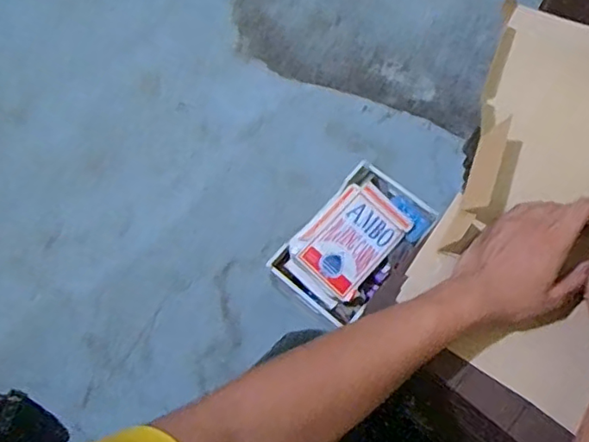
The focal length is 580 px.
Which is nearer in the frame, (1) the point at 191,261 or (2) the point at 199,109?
(1) the point at 191,261

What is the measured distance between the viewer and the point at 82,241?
128.4 centimetres

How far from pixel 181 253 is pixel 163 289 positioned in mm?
85

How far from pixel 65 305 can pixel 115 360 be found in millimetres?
175

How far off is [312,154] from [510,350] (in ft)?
2.664

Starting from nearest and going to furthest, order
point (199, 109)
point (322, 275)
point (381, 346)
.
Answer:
point (381, 346)
point (322, 275)
point (199, 109)

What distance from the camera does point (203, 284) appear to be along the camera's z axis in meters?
1.213

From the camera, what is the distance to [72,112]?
4.621ft

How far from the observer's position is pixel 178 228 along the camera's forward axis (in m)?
1.265

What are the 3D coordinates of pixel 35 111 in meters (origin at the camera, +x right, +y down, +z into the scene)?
(-0.627, -0.265, 1.419)

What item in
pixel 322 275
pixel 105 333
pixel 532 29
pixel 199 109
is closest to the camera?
pixel 532 29

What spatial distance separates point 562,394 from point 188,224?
2.970 ft

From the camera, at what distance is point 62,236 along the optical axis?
1295mm

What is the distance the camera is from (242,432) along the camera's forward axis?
411 mm

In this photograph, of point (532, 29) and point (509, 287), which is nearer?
point (509, 287)

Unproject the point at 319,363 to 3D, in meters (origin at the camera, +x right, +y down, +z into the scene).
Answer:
(0.019, 0.111, 0.447)

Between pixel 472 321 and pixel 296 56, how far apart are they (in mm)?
1034

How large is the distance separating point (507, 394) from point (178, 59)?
1164 mm

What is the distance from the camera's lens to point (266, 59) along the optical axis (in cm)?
138.4

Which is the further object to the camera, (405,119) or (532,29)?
(405,119)

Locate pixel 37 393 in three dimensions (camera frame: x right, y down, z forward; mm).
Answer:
(-515, 345, 1175)

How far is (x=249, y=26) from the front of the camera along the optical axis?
1401 millimetres

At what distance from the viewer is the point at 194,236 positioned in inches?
49.32
